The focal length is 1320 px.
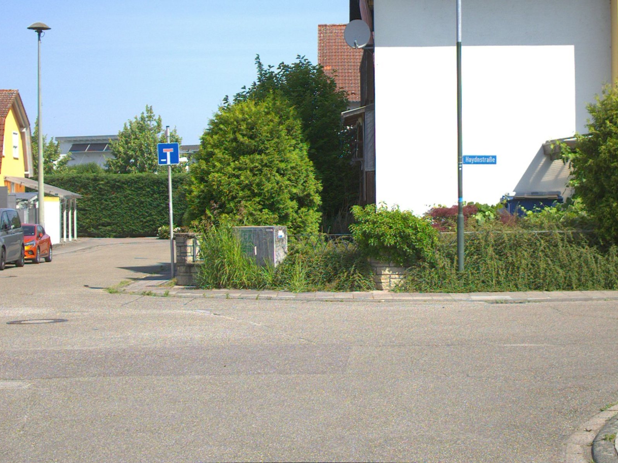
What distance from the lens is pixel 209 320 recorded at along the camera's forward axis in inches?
678

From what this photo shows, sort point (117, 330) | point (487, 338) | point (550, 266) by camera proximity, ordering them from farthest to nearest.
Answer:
point (550, 266), point (117, 330), point (487, 338)

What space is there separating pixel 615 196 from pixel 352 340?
9346 millimetres

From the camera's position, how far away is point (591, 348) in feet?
43.8

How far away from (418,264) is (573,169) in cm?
824

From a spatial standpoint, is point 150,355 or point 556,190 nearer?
point 150,355

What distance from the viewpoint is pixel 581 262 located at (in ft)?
71.2

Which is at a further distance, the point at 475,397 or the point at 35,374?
the point at 35,374

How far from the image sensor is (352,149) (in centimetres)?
3562

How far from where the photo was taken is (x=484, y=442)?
28.2ft

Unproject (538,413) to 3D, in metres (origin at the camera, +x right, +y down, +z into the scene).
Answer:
(1.66, 1.31, 9.59)

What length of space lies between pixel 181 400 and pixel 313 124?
25.3 meters

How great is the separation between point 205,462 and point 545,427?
2.56m

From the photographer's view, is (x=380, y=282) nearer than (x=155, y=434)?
No

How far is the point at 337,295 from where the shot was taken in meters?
21.4

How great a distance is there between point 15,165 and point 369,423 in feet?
212

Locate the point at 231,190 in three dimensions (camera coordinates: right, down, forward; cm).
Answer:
(-171, -89, 2902)

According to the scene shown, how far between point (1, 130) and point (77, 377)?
59948mm

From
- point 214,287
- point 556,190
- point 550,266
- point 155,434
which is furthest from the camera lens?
point 556,190

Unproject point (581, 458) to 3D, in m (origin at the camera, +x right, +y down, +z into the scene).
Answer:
(1.67, 1.39, 8.12)

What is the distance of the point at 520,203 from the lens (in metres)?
28.2

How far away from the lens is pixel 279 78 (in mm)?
37043

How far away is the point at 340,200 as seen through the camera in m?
34.2
